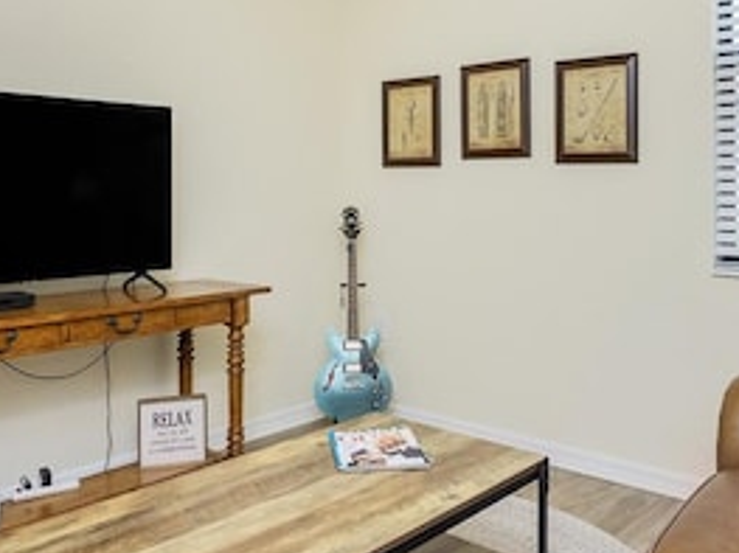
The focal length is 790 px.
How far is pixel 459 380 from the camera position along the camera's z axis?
3.78 metres

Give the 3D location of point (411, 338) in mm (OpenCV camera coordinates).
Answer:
(210, 284, 3952)

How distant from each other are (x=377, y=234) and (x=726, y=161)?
1.75m

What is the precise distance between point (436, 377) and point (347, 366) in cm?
43

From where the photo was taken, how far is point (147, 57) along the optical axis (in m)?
3.30

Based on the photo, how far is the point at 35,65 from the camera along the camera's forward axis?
9.70ft

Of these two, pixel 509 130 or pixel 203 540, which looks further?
pixel 509 130

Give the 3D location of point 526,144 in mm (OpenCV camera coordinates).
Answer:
(688, -585, 3402)

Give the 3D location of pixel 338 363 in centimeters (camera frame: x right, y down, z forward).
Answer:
(-14, 39, 384)

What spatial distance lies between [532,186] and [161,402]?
1.77m

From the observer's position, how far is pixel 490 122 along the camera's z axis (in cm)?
352

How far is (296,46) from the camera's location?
12.8 feet

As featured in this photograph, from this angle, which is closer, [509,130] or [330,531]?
[330,531]

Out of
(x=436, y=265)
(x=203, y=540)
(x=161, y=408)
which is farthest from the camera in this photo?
(x=436, y=265)

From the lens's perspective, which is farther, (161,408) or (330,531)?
(161,408)

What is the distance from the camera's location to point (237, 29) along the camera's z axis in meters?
3.61

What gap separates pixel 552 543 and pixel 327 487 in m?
1.05

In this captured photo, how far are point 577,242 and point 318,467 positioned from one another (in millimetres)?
1666

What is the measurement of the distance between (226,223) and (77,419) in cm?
104

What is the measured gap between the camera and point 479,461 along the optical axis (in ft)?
7.09

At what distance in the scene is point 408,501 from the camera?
1.90 metres

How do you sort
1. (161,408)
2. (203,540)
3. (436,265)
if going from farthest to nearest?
1. (436,265)
2. (161,408)
3. (203,540)

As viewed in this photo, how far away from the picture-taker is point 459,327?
12.3 feet
